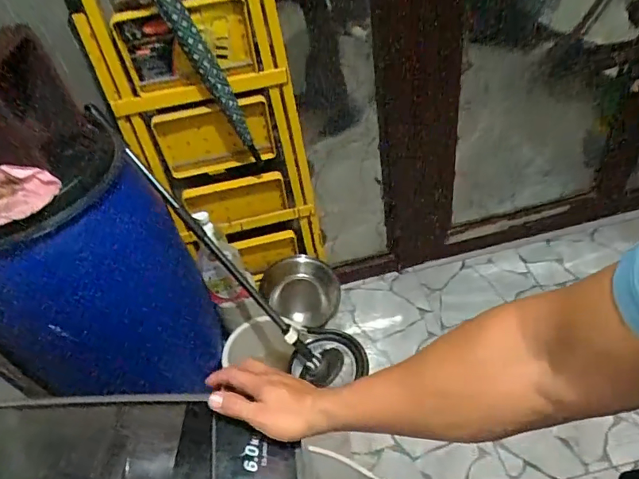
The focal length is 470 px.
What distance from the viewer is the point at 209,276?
1421mm

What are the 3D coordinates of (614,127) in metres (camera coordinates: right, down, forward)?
(1.032, -0.392, 1.671)

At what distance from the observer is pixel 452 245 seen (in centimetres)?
197.0

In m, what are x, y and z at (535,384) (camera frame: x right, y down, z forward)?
(0.166, 0.112, 0.370)

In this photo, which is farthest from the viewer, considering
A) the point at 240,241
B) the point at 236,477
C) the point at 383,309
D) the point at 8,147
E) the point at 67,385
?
the point at 383,309

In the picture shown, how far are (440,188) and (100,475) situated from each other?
58.97 inches

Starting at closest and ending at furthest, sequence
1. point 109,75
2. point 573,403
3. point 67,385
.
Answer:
point 573,403 → point 109,75 → point 67,385

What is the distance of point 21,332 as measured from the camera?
112.3cm

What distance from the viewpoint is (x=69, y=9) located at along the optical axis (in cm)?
96.7

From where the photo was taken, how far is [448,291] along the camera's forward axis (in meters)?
1.86

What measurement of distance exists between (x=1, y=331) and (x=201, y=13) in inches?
34.26

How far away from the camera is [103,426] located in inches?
21.00

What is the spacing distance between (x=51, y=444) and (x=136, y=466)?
0.10 meters

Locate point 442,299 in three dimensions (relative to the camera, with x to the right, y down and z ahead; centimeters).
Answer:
(44.8, 21.7, 174.4)

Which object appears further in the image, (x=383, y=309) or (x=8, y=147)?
(x=383, y=309)

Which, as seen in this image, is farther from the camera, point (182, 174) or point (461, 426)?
point (182, 174)

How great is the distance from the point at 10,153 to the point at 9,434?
23.94 inches

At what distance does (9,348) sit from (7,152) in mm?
505

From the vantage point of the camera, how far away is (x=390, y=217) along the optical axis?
1863 mm

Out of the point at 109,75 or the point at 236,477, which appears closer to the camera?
the point at 236,477

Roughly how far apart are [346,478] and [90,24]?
1328mm

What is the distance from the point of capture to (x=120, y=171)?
3.682 ft

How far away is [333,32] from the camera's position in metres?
1.57
